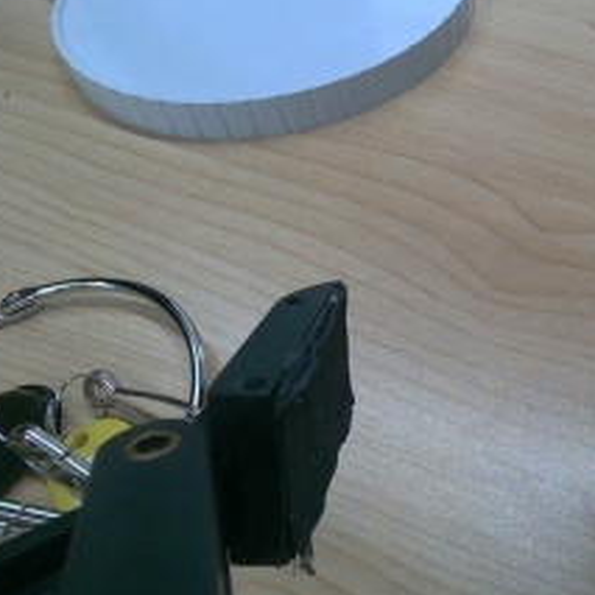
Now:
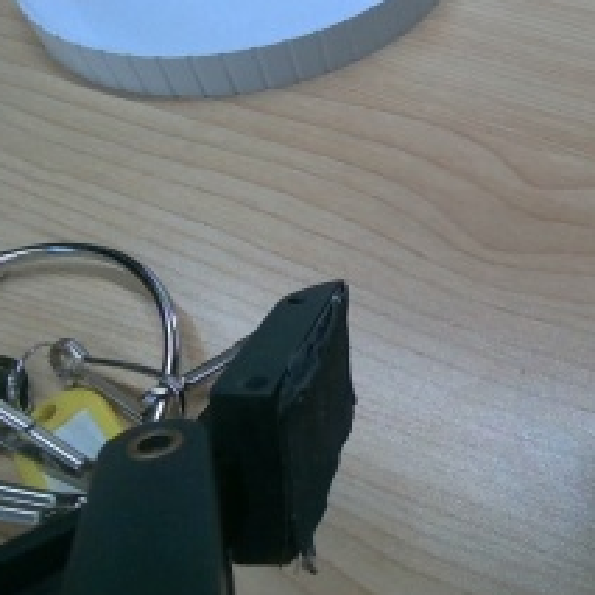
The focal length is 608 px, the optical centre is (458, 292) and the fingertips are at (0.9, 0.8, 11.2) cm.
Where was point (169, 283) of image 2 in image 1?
[195, 318]
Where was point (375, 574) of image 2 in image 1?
out of view
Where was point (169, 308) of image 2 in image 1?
[196, 343]
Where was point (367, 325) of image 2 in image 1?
[382, 362]
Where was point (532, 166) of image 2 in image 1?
[540, 211]
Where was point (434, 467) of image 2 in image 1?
[445, 500]
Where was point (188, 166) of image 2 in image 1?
[214, 205]
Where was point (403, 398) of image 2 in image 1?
[416, 432]
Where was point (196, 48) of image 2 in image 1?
[225, 95]
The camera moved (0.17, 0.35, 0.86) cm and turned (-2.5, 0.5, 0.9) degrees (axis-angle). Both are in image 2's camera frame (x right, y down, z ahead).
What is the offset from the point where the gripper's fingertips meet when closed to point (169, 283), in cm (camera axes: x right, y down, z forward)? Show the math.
Match in image 1: (195, 318)
Lens distortion: small
Without the rotation = (195, 318) rotated by (2.5, -0.5, -0.9) degrees = (189, 296)
Parallax in x = 189 - 169 = 20 px
Pixels from centre = 189 - 458 = -269 px
Depth = (focal length * move right - pixels from centre * move ahead) / parallax = (608 * 0.17 - (-269) * 0.86) / 20 = (103.36 - (-231.34)) / 20 = 334.7 / 20 = 16.7 cm
Right of the camera = (x - centre x) * depth / focal length = (169 - 458) * 16.7 / 608 = -7.9 cm
Down from the camera = (y - centre y) * depth / focal length = (283 - 292) * 16.7 / 608 = -0.2 cm
From the fingertips = (right, down, depth) - fingertips = (-7.9, -0.2, 16.7) - (0.9, 0.8, 11.2) = (-8.8, -1.0, 5.5) cm
Would closing now pinch that exact spot? no
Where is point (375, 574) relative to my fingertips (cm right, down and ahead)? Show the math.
Match in image 1: out of view, so can't triangulate
Depth by eye ~ 11.8 cm
Right of the camera = (x - centre x) * depth / focal length = (375 - 458) * 11.8 / 608 = -1.6 cm
Down from the camera = (y - centre y) * depth / focal length = (574 - 292) * 11.8 / 608 = 5.5 cm
From the fingertips = (right, down, depth) - fingertips = (-1.6, 5.5, 11.8) - (0.9, 0.8, 11.2) = (-2.5, 4.7, 0.6) cm
Would closing now pinch that exact spot? no
